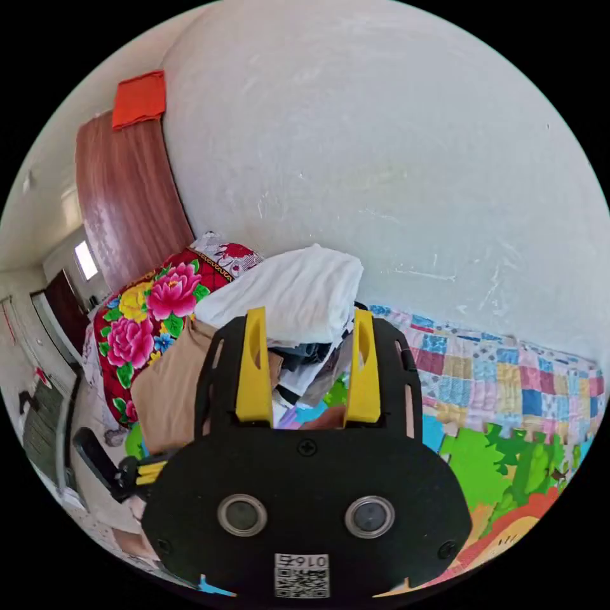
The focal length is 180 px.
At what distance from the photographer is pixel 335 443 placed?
0.150ft

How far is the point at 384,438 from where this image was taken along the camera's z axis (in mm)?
46

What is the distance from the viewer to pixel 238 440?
1.80 inches

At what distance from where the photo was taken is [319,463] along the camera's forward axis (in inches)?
1.60

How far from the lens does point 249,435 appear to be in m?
0.047

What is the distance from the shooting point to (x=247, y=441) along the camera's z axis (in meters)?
0.045

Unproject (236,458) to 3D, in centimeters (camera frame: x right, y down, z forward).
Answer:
(-2.1, 4.4, 4.1)

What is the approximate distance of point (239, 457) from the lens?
0.041 m

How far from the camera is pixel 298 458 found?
4.2 centimetres

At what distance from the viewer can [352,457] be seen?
42 mm
